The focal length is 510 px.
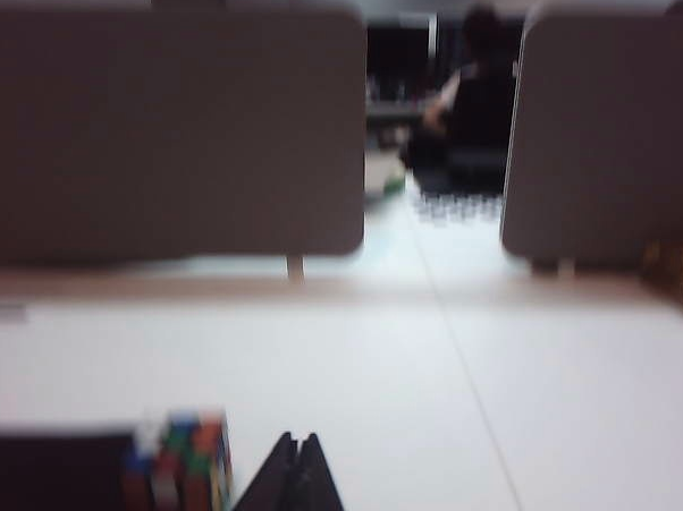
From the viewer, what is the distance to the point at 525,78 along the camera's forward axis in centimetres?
66.0

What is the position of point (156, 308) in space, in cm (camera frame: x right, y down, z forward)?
(-23.7, 6.8, 66.4)

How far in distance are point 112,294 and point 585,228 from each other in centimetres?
66.3

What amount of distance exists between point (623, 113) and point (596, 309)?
0.846 feet

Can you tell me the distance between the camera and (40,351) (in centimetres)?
56.9

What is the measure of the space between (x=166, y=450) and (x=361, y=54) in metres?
0.50

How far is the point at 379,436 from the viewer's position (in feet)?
1.43

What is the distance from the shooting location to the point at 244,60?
64.2 cm

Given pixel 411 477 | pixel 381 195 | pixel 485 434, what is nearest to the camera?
pixel 411 477

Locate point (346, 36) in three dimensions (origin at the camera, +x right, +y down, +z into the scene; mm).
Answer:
(6, -267, 632)

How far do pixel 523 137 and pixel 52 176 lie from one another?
0.63 m

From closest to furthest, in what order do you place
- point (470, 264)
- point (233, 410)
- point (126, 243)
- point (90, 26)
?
point (233, 410) < point (90, 26) < point (126, 243) < point (470, 264)

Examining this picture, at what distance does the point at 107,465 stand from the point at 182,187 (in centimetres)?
39.6

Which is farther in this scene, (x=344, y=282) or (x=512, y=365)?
(x=344, y=282)

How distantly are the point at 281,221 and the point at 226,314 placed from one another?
6.11 inches

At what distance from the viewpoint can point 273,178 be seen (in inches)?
27.59

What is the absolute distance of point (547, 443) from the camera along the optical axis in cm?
42.7

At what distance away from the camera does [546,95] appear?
66.6 centimetres

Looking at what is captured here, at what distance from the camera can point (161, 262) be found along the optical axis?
81.7 centimetres

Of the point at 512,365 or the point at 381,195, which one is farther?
the point at 381,195

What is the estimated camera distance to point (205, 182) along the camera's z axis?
27.69 inches

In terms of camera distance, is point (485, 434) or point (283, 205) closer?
point (485, 434)

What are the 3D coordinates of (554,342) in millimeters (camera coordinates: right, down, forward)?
(239, 98, 578)
